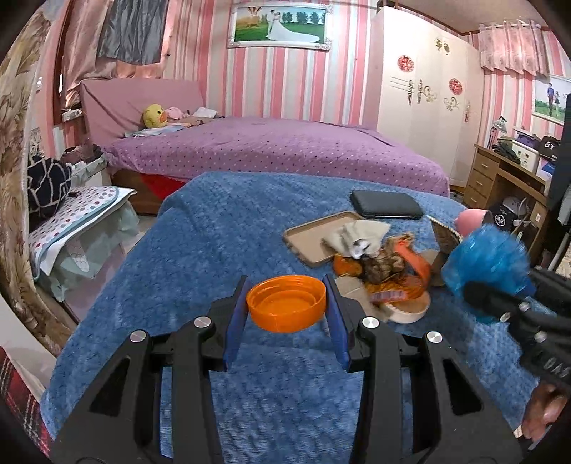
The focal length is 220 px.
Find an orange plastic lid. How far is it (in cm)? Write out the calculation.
Pixel: (286, 306)
Opposite edges: (246, 304), (326, 304)
Span in the image = 326 - 246 = 80 px
Physical span ≈ 3.8 cm
Distance from the camera = focal length · physical span / span in the image = 220 · 3.8 / 80 = 10.4 cm
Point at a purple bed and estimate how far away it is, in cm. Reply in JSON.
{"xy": [278, 150], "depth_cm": 97.6}
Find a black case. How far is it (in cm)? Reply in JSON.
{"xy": [385, 209], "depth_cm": 38.1}
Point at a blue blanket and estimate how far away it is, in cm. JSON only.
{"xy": [214, 250], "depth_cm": 26.9}
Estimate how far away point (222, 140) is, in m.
1.04
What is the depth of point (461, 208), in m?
0.44
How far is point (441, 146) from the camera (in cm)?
204.4
